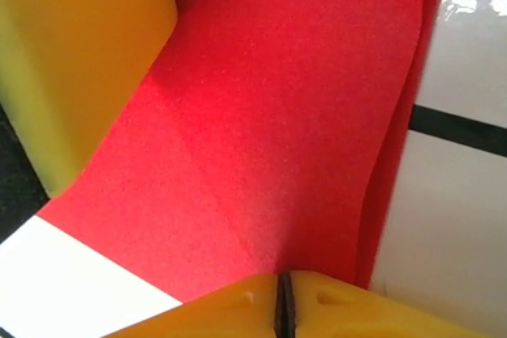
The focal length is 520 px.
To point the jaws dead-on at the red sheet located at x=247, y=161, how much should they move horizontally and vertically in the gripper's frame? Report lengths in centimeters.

0.7 cm to the left, then 2.2 cm up

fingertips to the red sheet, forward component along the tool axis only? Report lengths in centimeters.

about 1.1 cm

